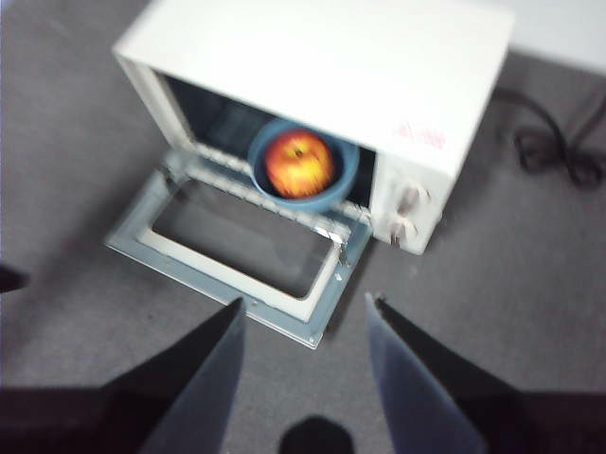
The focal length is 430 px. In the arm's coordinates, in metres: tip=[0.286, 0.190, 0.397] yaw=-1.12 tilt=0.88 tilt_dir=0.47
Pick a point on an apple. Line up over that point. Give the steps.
Apple: at (300, 164)
Going straight down, the gripper lands at: (313, 420)
Error right in the picture ≈ -0.013 m
Error up in the picture ≈ 0.232 m
Picture right, in the arm's axes = (cos(yaw), sin(yaw)) = (cos(-1.12), sin(-1.12)) = (0.436, -0.900)
Picture up, in the arm's axes = (-sin(yaw), cos(yaw)) = (0.900, 0.436)
Move = error right × picture right + error up × picture up = -0.013 × (0.436, -0.900) + 0.232 × (0.900, 0.436) = (0.203, 0.113) m
Target = tip + move = (0.286, 0.190) + (0.203, 0.113) = (0.489, 0.303) m
Length of the move = √(0.203² + 0.113²) = 0.232 m
Lined up to begin with (within 0.02 m)? 0.232 ≥ 0.02, so no
